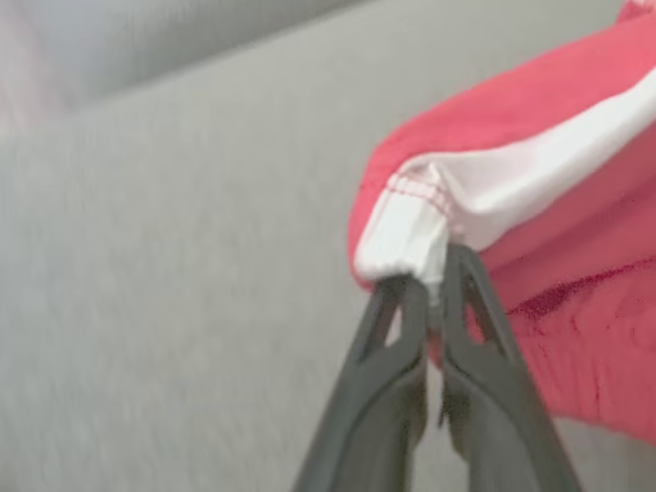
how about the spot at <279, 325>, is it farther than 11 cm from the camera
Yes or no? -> Yes.
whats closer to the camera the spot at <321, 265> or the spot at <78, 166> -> The spot at <321, 265>.
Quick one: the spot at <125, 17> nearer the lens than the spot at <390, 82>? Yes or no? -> No.
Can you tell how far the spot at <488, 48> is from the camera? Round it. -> 35 cm.
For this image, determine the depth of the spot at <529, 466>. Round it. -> 6 cm.
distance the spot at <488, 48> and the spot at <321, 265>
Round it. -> 18 cm.
